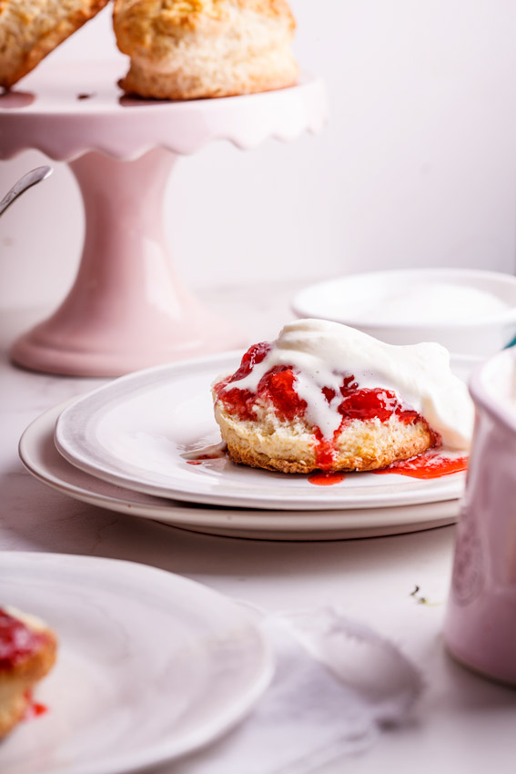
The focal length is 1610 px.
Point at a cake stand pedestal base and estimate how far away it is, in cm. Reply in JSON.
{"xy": [124, 281], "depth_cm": 77.2}
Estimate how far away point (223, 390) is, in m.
0.564
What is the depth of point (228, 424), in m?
0.553
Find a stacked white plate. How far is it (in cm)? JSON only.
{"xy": [217, 491], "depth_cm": 50.2}
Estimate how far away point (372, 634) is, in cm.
46.7
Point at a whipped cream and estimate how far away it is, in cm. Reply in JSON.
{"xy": [369, 371], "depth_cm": 54.8}
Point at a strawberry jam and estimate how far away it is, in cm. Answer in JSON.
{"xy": [297, 405], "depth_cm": 54.5}
